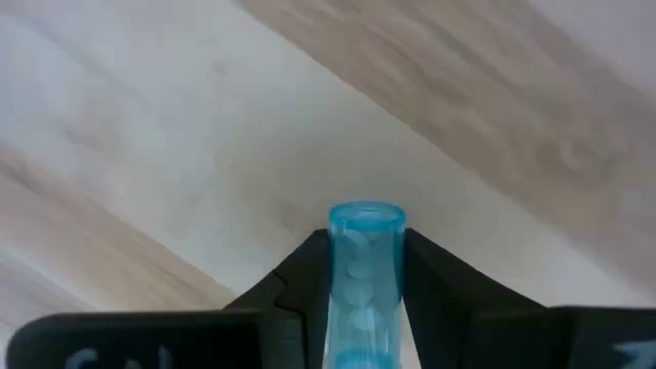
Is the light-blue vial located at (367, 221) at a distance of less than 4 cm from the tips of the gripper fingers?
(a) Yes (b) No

a

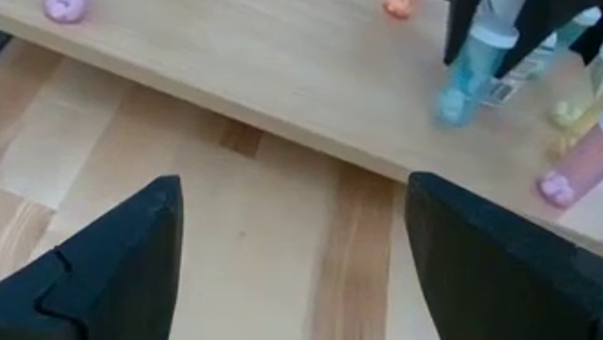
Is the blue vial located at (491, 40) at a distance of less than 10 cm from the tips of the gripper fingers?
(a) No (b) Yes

a

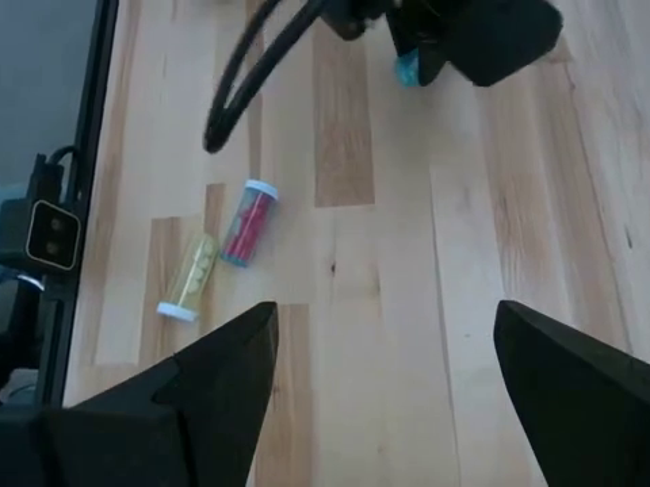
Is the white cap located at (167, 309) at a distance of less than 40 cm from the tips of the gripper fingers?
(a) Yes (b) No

a

